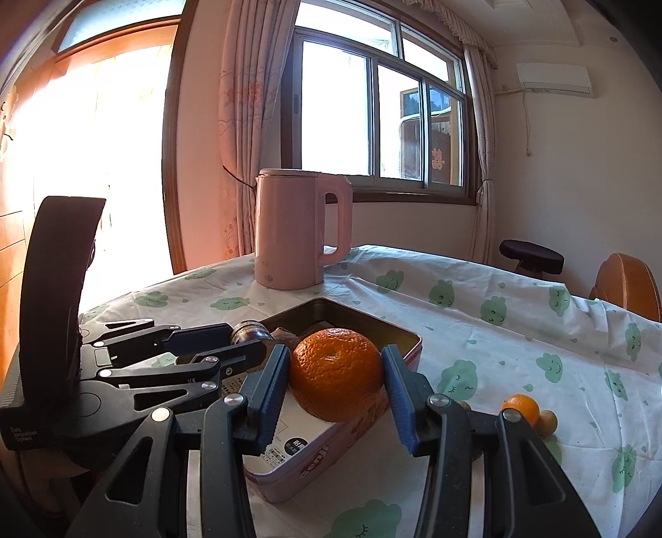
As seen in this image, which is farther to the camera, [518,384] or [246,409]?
[518,384]

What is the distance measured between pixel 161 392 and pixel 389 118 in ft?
5.97

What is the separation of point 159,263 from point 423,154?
182.2cm

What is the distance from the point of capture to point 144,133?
71.0 centimetres

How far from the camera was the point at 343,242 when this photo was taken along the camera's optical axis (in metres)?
0.44

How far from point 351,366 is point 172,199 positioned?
1.10m

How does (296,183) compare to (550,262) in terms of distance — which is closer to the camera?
(296,183)

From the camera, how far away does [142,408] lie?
75mm

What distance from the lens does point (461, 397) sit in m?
0.21

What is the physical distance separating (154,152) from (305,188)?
90.0 centimetres

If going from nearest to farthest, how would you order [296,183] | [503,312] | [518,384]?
[518,384] < [503,312] < [296,183]

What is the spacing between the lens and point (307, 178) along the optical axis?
39.8 centimetres

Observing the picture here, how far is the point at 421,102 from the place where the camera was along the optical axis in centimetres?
147.1

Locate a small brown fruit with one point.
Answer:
(546, 423)

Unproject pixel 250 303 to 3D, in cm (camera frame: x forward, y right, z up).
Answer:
(40.3, -13.8, -3.1)

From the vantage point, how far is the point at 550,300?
29.5 centimetres

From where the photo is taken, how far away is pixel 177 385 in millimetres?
94

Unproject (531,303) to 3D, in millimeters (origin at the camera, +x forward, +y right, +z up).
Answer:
(308, 309, -28)
